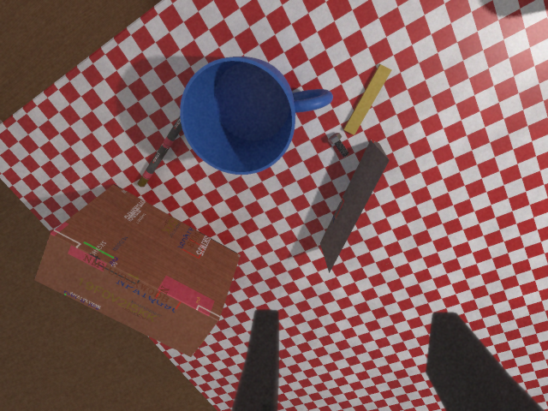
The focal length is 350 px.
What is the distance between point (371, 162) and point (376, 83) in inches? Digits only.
3
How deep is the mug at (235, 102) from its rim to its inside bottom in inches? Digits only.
3
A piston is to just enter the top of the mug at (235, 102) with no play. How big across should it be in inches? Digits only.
4
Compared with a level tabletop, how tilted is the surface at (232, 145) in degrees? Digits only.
84
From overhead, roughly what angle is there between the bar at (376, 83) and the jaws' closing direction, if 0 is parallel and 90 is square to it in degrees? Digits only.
65
